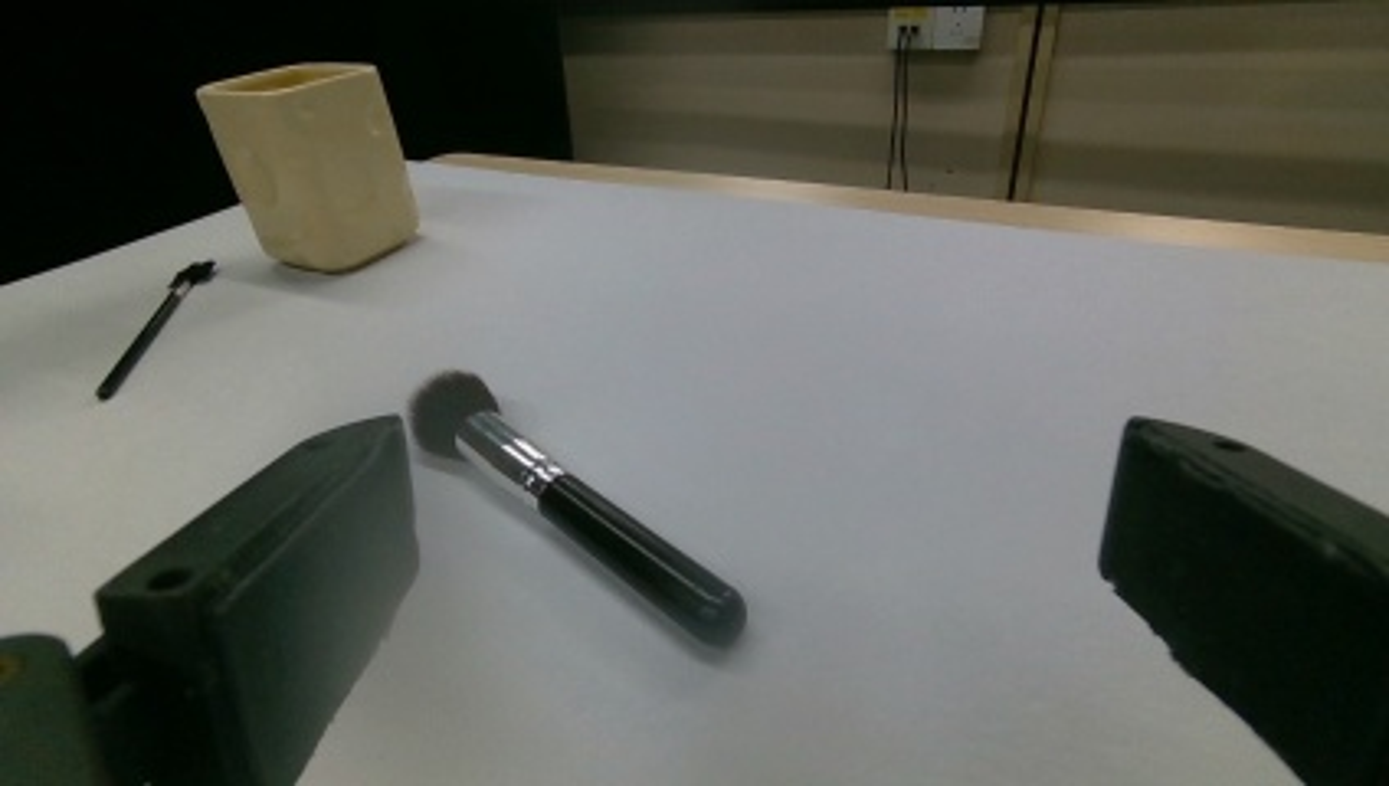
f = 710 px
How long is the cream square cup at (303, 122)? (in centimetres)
Around 13.7 centimetres.

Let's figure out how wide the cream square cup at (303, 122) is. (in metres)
Around 0.097 metres.

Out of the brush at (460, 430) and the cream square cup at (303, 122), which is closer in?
The brush.

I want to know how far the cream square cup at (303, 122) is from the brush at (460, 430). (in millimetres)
Around 248 millimetres.

